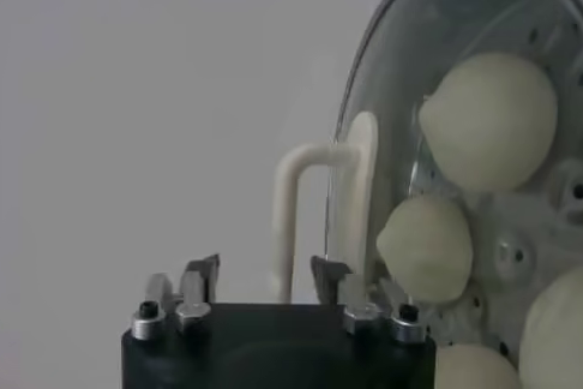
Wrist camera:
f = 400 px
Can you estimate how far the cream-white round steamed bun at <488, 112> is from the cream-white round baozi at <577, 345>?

around 116 millimeters

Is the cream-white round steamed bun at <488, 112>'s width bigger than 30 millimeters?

yep

